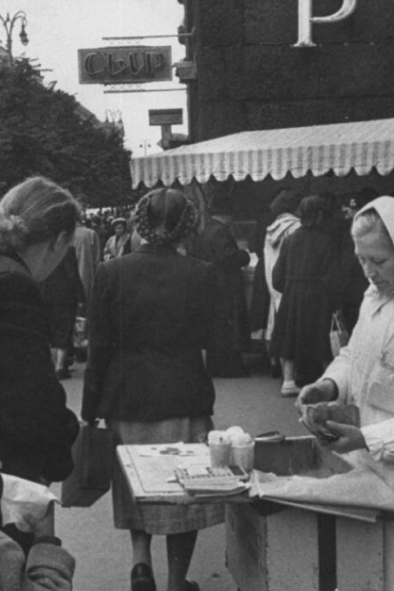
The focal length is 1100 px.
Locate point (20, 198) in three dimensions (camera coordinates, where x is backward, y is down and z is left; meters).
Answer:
(-3.57, -0.31, 0.57)

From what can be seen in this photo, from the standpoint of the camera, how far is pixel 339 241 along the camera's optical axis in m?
10.5

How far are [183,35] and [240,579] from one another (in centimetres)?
1821

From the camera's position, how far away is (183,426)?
4935mm

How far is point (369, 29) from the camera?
560 inches

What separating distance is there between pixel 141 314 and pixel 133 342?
136 millimetres

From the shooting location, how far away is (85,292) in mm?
11964

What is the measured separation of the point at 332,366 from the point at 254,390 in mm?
6745

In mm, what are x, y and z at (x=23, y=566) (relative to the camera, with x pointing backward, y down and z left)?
(-2422, 597, 383)

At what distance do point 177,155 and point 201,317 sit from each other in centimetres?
707

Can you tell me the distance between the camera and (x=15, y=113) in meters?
31.7

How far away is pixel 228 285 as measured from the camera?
11.8 metres

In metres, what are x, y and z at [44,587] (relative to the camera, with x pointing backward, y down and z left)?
(-2.48, 0.66, 0.34)

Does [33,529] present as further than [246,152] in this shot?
No

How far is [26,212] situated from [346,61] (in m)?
11.3

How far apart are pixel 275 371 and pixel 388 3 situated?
550 centimetres

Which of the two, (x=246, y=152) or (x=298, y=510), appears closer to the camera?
(x=298, y=510)

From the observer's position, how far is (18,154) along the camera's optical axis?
31.6 metres

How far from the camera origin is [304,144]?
11352mm

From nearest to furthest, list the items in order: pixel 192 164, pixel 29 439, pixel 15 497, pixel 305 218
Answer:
pixel 15 497 < pixel 29 439 < pixel 305 218 < pixel 192 164

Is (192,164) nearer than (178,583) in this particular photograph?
No

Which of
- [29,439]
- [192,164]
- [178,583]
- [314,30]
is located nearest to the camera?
[29,439]

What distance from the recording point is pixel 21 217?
3521 mm
